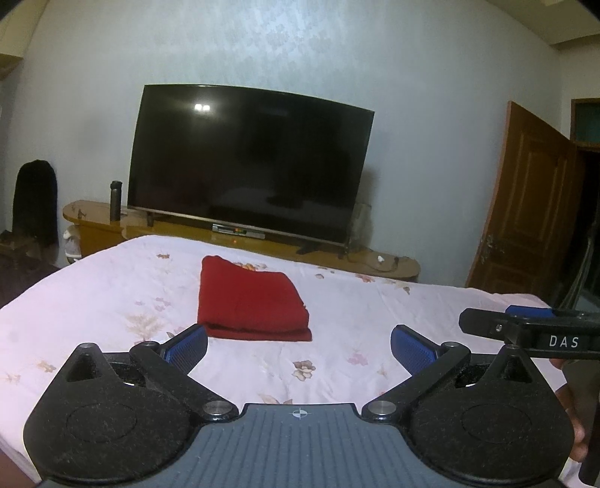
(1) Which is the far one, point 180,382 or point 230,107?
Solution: point 230,107
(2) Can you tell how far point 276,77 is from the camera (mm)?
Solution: 1329 mm
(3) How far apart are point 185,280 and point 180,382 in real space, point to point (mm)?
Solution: 604 mm
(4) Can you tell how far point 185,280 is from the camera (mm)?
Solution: 629 mm
